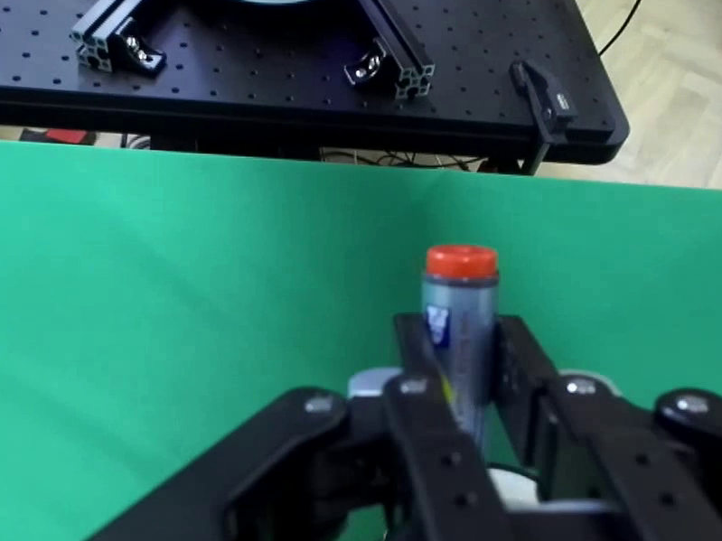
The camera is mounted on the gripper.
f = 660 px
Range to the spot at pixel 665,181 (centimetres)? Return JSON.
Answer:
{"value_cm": 162.6}
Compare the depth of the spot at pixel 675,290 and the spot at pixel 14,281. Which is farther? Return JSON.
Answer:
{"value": "spot at pixel 675,290"}
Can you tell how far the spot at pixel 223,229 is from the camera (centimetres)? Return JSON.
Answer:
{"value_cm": 44.7}
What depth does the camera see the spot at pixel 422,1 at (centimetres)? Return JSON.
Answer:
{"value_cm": 63.9}
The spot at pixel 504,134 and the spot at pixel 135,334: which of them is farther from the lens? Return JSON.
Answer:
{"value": "spot at pixel 504,134"}
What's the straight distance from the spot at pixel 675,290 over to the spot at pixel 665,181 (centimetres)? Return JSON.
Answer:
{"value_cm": 128.9}
